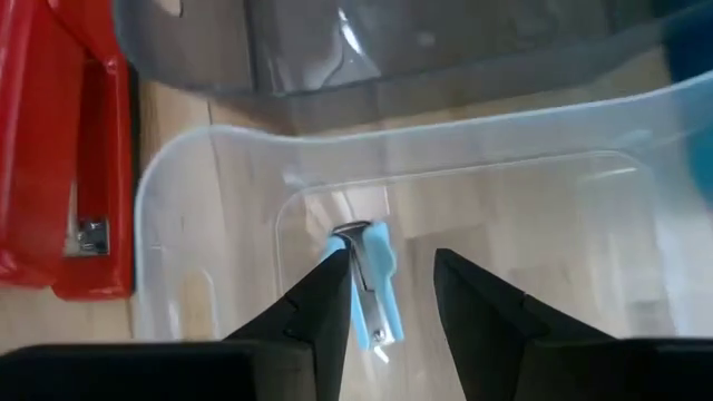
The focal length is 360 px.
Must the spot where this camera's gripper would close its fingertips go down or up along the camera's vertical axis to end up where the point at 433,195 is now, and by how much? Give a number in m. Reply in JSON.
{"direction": "up", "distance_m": 0.021}

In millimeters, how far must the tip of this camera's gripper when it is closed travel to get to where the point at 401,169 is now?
73

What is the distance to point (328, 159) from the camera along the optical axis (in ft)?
0.583

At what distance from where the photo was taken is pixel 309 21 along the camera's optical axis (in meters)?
0.185

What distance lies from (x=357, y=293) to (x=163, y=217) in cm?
11.1

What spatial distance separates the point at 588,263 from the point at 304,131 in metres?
0.145

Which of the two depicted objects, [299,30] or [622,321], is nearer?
[622,321]

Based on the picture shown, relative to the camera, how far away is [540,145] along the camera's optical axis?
0.168 metres

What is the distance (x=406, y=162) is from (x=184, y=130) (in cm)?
11.6

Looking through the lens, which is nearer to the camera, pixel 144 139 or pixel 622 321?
pixel 622 321

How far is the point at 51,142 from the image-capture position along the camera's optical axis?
14.5 cm

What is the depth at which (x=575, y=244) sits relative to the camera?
163 millimetres

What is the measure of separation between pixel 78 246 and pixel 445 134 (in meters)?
0.178

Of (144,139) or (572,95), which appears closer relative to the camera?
(572,95)

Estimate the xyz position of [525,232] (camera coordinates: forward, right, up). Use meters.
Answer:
(0.166, 0.075, -0.015)

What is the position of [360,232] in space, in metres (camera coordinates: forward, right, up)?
(0.145, -0.001, -0.013)

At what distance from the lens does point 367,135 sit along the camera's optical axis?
0.177 meters

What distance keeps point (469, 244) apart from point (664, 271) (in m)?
0.086

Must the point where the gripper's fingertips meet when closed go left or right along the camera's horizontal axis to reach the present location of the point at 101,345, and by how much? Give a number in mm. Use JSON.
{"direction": "left", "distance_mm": 36}

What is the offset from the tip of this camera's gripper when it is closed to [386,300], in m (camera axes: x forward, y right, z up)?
(0.038, -0.001, -0.022)

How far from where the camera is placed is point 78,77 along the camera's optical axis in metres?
0.159

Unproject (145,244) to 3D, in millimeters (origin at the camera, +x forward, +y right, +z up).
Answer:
(183, -112, -23)

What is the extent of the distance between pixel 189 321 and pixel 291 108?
4.74 inches

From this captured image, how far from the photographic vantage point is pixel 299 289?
77 millimetres

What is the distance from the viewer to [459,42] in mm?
176
